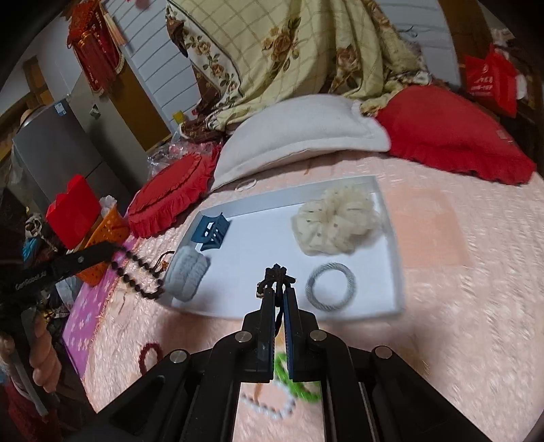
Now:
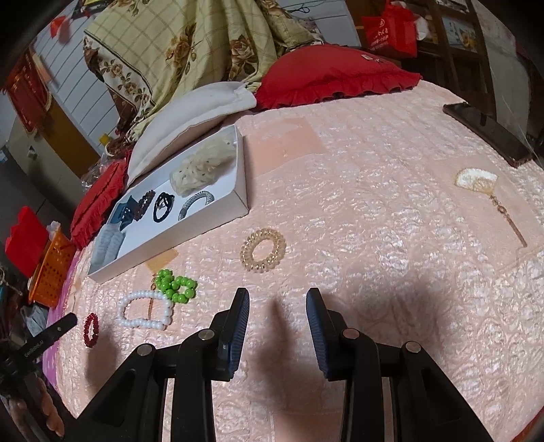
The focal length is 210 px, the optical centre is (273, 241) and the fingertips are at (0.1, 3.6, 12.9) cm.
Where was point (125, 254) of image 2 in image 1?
[224, 310]
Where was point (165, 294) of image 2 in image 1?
[287, 385]
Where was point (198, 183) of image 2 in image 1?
[332, 248]
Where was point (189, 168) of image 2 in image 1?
[323, 223]
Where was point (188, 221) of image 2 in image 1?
[338, 320]
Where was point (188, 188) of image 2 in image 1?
[317, 249]
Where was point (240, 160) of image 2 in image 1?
[389, 240]
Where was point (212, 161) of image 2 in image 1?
[356, 228]
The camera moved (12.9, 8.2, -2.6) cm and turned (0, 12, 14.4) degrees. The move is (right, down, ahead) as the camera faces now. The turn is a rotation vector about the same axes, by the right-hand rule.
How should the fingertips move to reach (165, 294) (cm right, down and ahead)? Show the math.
Match in image 1: (287, 385)
Lens distortion: too large to triangulate
Estimated depth ≈ 19.9 cm
Right of the camera ≈ -11.7 cm
Down from the camera ≈ 5.7 cm
From the fingertips = (right, down, depth) − fingertips = (-11.7, 5.7, 19.9) − (0.1, 3.6, 12.9) = (-11.8, 2.1, 7.0) cm
Would the fingertips close on that exact spot? no
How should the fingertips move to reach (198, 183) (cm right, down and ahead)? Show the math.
Match in image 1: (332, 248)
Lens distortion: too large to triangulate
Estimated depth ≈ 28.3 cm
Right of the camera ≈ -11.0 cm
Down from the camera ≈ -8.4 cm
From the fingertips = (right, down, depth) − fingertips = (-11.0, -8.4, 28.3) − (0.1, 3.6, 12.9) = (-11.1, -12.0, 15.4) cm
Would the fingertips close on that exact spot? no
